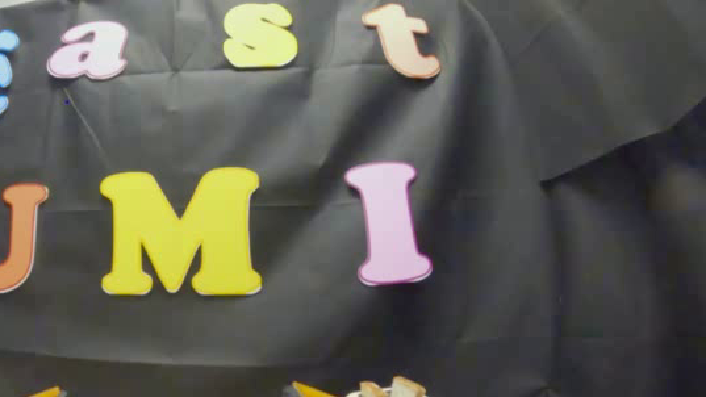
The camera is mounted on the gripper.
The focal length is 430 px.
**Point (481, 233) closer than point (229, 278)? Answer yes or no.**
no

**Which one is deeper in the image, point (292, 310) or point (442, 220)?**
Farther: point (442, 220)

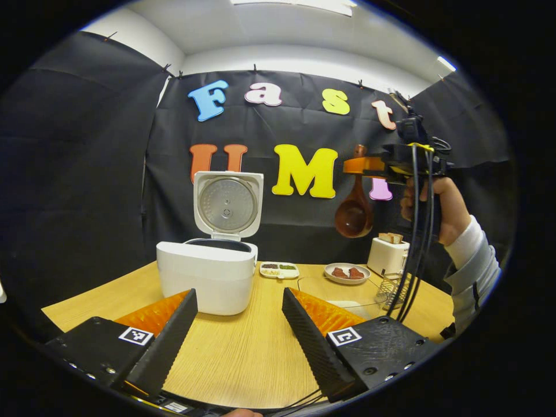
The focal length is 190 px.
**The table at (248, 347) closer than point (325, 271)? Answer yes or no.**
yes

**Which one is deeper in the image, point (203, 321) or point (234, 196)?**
Farther: point (234, 196)

